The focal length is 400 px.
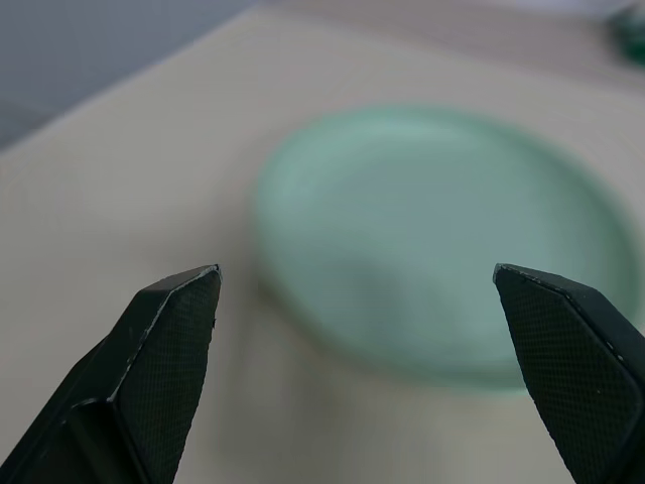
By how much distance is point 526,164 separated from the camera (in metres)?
0.250

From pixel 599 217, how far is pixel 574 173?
1.41 inches

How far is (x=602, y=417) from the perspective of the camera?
64 millimetres

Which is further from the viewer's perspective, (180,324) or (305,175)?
(305,175)

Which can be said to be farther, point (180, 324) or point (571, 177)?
point (571, 177)

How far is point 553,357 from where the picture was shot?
0.077 meters

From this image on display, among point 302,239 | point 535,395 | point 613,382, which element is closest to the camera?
point 613,382

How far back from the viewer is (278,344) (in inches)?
6.13

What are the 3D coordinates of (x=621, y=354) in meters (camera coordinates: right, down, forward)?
(0.046, 0.017, 0.061)

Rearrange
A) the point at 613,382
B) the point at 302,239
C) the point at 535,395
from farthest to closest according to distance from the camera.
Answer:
the point at 302,239, the point at 535,395, the point at 613,382

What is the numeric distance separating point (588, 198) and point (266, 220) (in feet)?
0.596

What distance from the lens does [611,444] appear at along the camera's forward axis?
0.202ft

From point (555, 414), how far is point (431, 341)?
84 mm

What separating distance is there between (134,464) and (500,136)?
0.882 feet

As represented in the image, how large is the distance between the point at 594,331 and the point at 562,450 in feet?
0.082

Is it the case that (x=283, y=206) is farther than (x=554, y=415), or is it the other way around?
(x=283, y=206)

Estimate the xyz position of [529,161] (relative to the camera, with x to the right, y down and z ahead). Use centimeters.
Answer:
(13.0, -5.2, 25.1)

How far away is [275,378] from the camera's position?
0.476 feet

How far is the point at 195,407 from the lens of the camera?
0.268 ft

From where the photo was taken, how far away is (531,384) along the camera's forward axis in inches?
3.35

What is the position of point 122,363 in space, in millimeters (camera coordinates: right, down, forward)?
(-31, 18, 60)

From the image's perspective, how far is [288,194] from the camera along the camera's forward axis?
0.213m

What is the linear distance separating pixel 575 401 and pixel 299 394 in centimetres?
9.2
